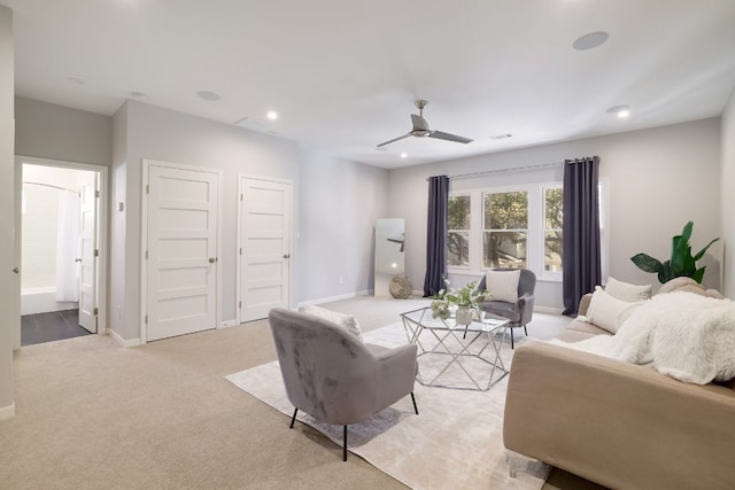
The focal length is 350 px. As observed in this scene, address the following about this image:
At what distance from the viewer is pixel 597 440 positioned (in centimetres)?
159

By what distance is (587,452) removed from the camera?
5.30ft

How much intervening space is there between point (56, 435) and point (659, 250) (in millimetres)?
6707

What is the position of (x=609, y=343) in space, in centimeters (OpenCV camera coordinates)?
(158, 64, 227)

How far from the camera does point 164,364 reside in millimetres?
3480

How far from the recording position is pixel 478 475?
6.14ft

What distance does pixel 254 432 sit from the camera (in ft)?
7.60

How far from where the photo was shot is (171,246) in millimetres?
4324

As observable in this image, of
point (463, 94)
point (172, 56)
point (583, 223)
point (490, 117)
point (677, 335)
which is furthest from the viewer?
point (583, 223)

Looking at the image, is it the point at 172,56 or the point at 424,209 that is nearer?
the point at 172,56

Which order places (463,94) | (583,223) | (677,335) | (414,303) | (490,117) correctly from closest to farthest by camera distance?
(677,335), (463,94), (490,117), (583,223), (414,303)

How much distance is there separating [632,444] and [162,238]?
466 centimetres

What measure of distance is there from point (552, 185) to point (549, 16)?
12.6ft

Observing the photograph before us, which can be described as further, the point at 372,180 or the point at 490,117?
the point at 372,180

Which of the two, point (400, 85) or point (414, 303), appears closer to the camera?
point (400, 85)

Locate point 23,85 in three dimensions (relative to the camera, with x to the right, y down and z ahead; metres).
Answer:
(-3.56, -1.65, 3.60)

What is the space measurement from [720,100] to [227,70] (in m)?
5.30

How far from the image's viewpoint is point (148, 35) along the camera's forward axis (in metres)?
2.72

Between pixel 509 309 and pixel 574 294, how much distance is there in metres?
1.96

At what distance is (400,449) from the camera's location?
2.10 meters

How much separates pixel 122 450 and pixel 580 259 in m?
5.84

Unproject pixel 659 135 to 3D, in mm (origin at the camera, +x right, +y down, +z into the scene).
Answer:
(4041, -1509, 4805)

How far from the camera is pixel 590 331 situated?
124 inches
